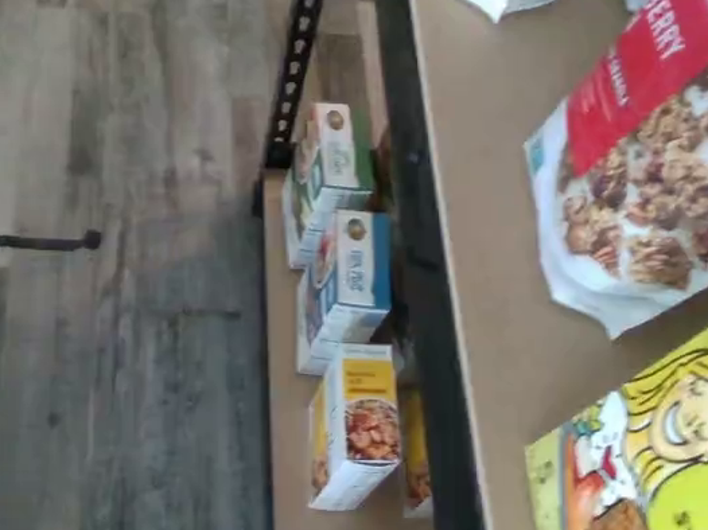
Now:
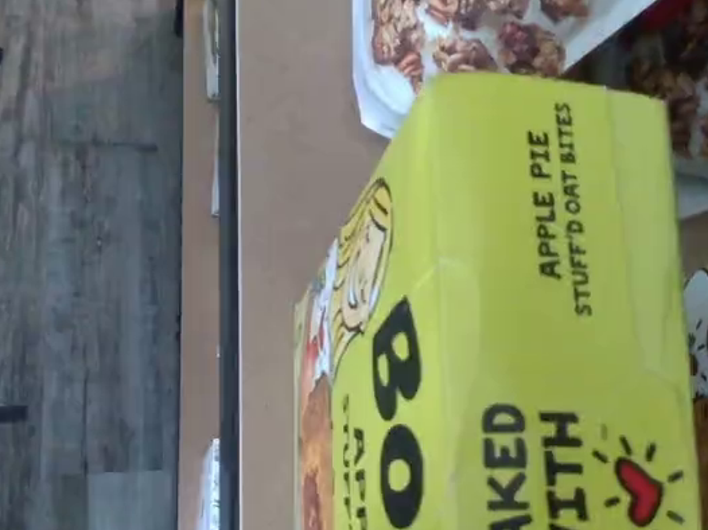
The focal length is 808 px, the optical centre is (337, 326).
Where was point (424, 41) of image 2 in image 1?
[621, 237]
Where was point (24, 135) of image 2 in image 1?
[122, 308]
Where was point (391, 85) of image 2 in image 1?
[586, 270]
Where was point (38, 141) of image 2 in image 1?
[134, 314]
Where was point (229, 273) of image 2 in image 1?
[449, 425]
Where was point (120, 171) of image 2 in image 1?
[207, 337]
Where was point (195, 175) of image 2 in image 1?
[280, 338]
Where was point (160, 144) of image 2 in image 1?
[243, 311]
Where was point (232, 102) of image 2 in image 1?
[442, 286]
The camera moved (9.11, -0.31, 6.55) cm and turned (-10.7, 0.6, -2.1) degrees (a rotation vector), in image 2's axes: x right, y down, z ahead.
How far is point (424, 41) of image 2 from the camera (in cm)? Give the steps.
Match in image 1: (621, 237)
Lens distortion: small
With the camera's turn undone = (621, 237) rotated by (10.7, -0.6, 2.1) degrees = (628, 91)
Parallax in x = 628 - 424 = 204 px
Pixels from centre = 628 - 337 = 291 px
Depth = (focal length * move right - pixels from centre * move ahead) / parallax = (808 * 9.11 - 291 * 6.55) / 204 = (7360.88 - 1906.05) / 204 = 5454.83 / 204 = 26.7 cm
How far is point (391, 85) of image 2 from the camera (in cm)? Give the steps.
Match in image 1: (586, 270)
Lens distortion: small
With the camera's turn undone = (586, 270) rotated by (10.7, -0.6, 2.1) degrees = (589, 124)
Parallax in x = 589 - 391 = 198 px
Pixels from centre = 589 - 337 = 252 px
Depth = (focal length * move right - pixels from centre * move ahead) / parallax = (808 * 9.11 - 252 * 6.55) / 198 = (7360.88 - 1650.6) / 198 = 5710.28 / 198 = 28.8 cm
